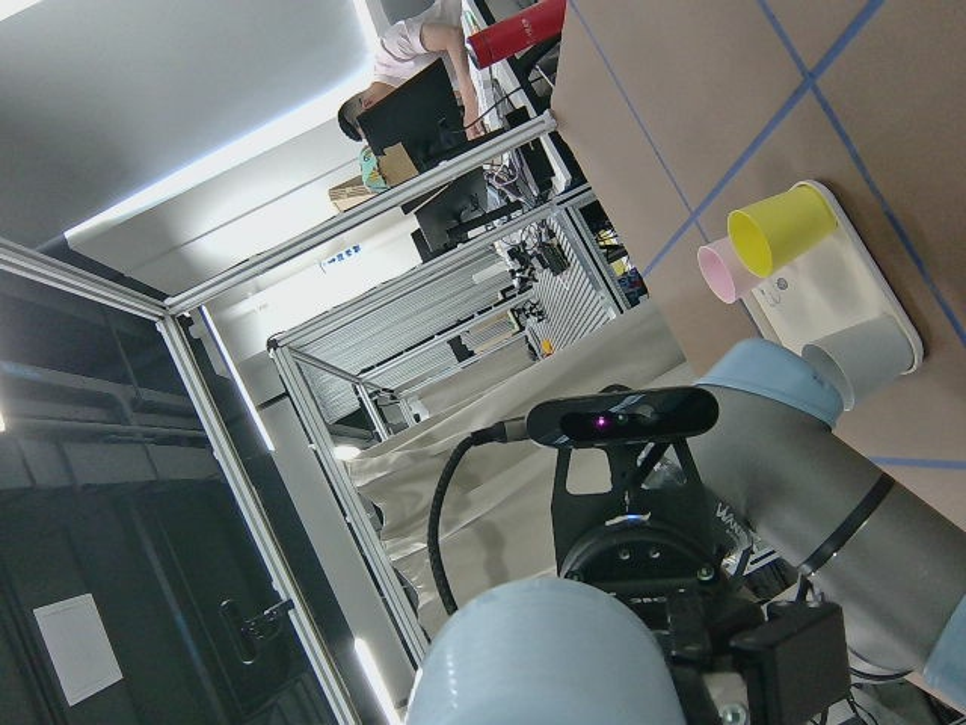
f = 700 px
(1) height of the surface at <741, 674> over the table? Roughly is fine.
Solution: around 0.36 metres
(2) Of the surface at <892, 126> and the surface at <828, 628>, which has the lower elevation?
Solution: the surface at <892, 126>
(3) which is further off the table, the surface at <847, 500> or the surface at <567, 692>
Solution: the surface at <567, 692>
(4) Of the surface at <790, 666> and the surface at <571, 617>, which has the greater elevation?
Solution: the surface at <571, 617>
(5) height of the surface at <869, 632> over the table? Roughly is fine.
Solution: around 0.25 metres
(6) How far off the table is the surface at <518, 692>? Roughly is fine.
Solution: around 0.42 metres
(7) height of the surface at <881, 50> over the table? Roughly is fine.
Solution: around 0.00 metres
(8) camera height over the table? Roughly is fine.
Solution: around 0.39 metres
